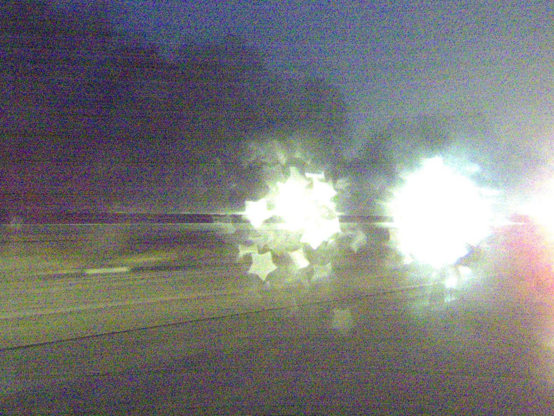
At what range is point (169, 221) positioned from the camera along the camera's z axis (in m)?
11.5

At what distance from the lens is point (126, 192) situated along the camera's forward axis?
30.4 meters

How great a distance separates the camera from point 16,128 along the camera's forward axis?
92.7ft

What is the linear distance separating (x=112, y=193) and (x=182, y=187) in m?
7.43

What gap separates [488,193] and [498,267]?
87.6 ft

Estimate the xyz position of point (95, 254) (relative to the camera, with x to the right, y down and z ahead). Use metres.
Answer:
(-4.43, 1.09, 8.55)

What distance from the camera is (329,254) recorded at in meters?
11.3

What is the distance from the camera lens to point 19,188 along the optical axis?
2488cm

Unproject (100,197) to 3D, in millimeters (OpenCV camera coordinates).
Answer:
(-14393, -814, 28714)

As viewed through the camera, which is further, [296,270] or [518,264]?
[518,264]

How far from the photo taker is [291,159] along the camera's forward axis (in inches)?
2131

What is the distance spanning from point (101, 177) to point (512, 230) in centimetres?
3009

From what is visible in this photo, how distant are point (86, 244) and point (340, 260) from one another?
6.82 metres

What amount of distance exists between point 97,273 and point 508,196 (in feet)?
124

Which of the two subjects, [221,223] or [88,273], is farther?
[221,223]

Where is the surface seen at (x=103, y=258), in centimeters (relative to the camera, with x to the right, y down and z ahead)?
(-421, 116, 847)

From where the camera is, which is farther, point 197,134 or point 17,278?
point 197,134

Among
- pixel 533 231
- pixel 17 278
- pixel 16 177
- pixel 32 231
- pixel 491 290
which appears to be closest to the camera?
pixel 491 290

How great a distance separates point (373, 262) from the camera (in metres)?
9.55

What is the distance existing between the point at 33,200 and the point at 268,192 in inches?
1071

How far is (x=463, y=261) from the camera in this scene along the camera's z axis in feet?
32.3

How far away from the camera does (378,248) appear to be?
1248 cm

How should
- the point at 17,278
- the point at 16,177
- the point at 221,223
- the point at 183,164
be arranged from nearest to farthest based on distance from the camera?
the point at 17,278 < the point at 221,223 < the point at 16,177 < the point at 183,164
